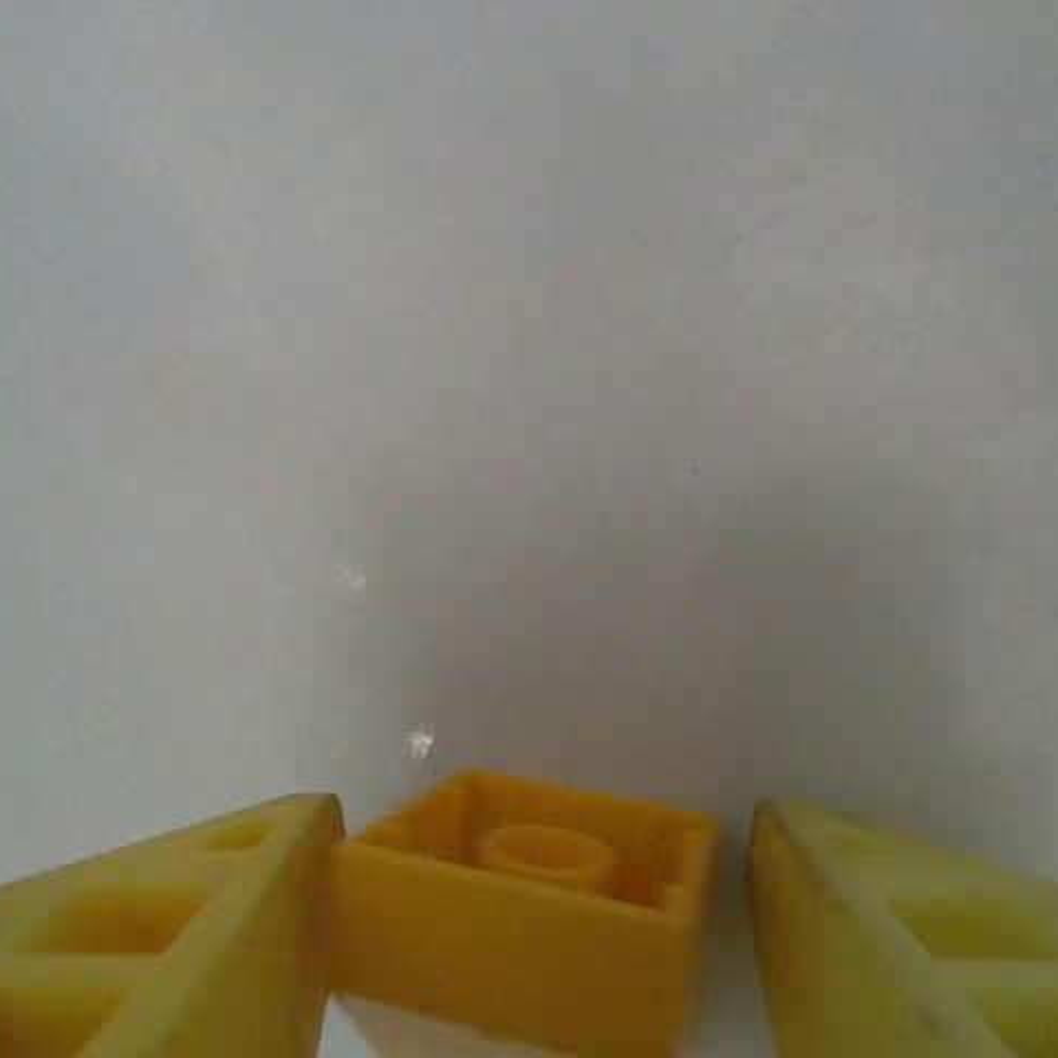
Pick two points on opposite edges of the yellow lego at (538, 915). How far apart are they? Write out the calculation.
True size ≈ 3.1 cm
Edges: (333, 876), (696, 946)
Size in the image = √((696 − 333)² + (946 − 876)²) = 370 px
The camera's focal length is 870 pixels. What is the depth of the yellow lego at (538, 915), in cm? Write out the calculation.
Depth = focal length × true size / size in the image = 870 × 3.1 / 370 = 7.3 cm
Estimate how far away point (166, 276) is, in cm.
12.4
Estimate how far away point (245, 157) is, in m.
0.12
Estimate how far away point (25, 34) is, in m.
0.13
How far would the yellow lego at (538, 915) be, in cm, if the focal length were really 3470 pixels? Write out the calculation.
Depth = focal length × true size / size in the image = 3470 × 3.1 / 370 = 29.1 cm
